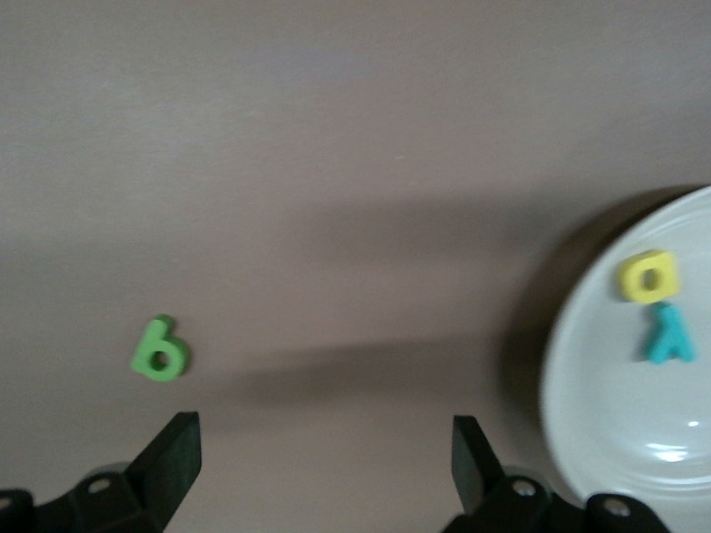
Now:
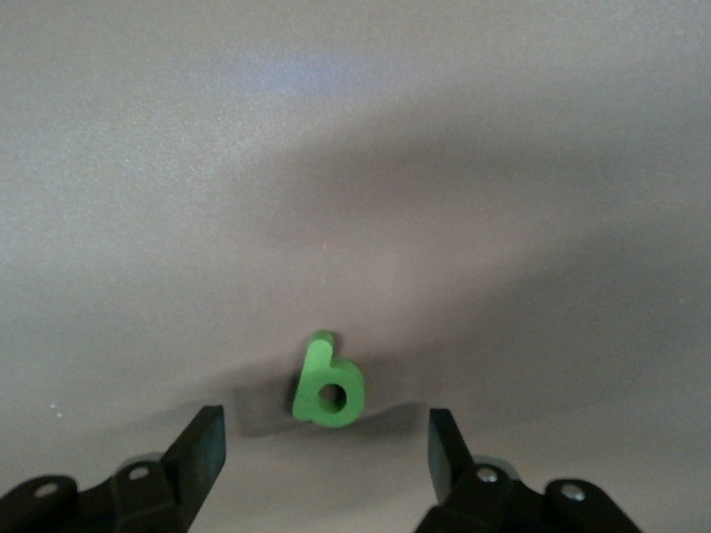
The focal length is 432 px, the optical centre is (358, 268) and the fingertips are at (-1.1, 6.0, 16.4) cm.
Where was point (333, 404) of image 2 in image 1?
[159, 364]
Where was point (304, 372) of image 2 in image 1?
[142, 340]
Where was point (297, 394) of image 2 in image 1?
[135, 354]
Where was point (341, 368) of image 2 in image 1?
[171, 341]
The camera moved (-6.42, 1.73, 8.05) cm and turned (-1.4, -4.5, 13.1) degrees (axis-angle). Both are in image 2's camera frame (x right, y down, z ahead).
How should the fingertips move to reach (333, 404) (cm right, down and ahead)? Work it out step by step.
In image 1: (159, 364)
Lens distortion: small
Corrected for the turn = (159, 364) rotated by (1.4, 4.5, -13.1) degrees = (224, 388)
Parallax in x = 224 - 333 = -109 px
Pixels from centre = 224 - 358 = -134 px
Depth = (focal length * move right - pixels from centre * move ahead) / parallax = (432 * (-6.42) - (-134) * 8.05) / (-109) = (-2773.44 - (-1078.7)) / (-109) = -1694.74 / (-109) = 15.5 cm
Right of the camera = (x - centre x) * depth / focal length = (333 - 358) * 15.5 / 432 = -0.9 cm
Down from the camera = (y - centre y) * depth / focal length = (404 - 268) * 15.5 / 432 = 4.9 cm
From the fingertips = (right, down, depth) - fingertips = (-0.9, 4.9, 15.5) - (-1.1, 6.0, 16.4) = (0.2, -1.1, -0.9) cm
Would the fingertips close on that exact spot? maybe
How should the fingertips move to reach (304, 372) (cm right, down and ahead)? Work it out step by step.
In image 1: (142, 340)
Lens distortion: small
Corrected for the turn = (142, 340) rotated by (1.4, 4.5, -13.1) degrees = (203, 369)
Parallax in x = 203 - 304 = -101 px
Pixels from centre = 203 - 358 = -155 px
Depth = (focal length * move right - pixels from centre * move ahead) / parallax = (432 * (-6.42) - (-155) * 8.05) / (-101) = (-2773.44 - (-1247.75)) / (-101) = -1525.69 / (-101) = 15.1 cm
Right of the camera = (x - centre x) * depth / focal length = (304 - 358) * 15.1 / 432 = -1.9 cm
Down from the camera = (y - centre y) * depth / focal length = (372 - 268) * 15.1 / 432 = 3.6 cm
From the fingertips = (right, down, depth) - fingertips = (-1.9, 3.6, 15.1) - (-1.1, 6.0, 16.4) = (-0.8, -2.4, -1.3) cm
Would the fingertips close on that exact spot? no
